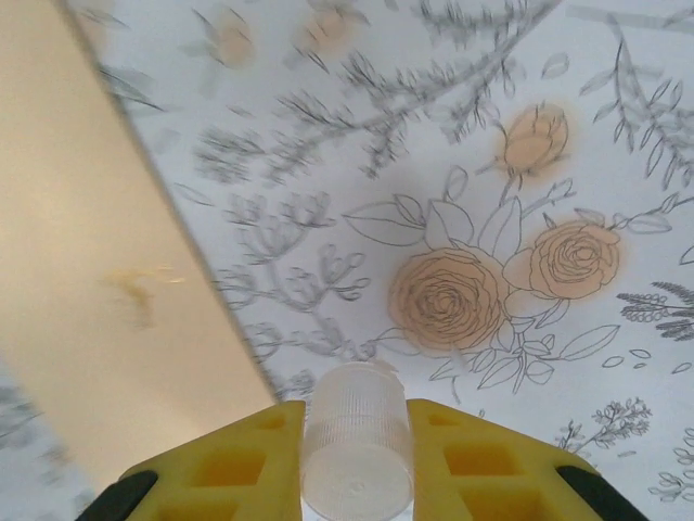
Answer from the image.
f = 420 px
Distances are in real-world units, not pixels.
[INFO] Euclidean the point at (367, 38)–the point at (90, 470): 219 mm
[INFO] the point at (294, 286) to the point at (201, 397) straight line: 65 mm
[INFO] measured depth of the point at (367, 38): 118 mm
[INFO] the point at (294, 286) or the point at (90, 470) farther away: The point at (90, 470)
[INFO] depth at the point at (125, 72): 130 mm
